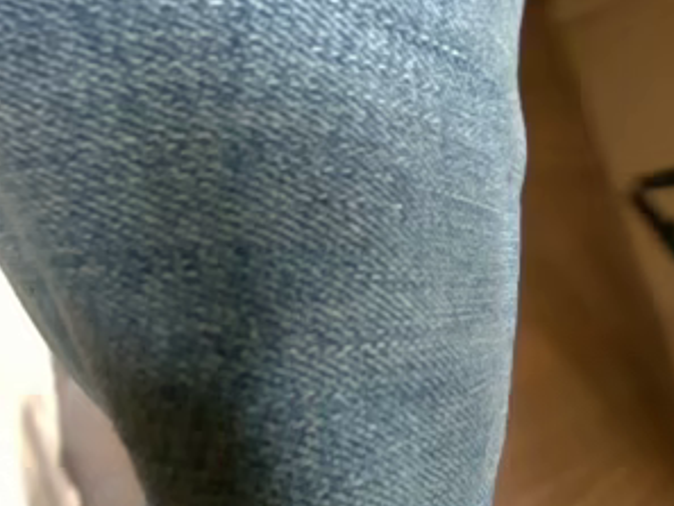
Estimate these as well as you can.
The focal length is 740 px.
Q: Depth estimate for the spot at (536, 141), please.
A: Approximately 0.763 meters
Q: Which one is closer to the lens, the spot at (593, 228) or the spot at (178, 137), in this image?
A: The spot at (178, 137)
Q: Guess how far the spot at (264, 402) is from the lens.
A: Approximately 0.067 meters
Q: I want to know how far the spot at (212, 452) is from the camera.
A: Approximately 0.067 meters
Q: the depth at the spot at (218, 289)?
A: Approximately 0.068 meters
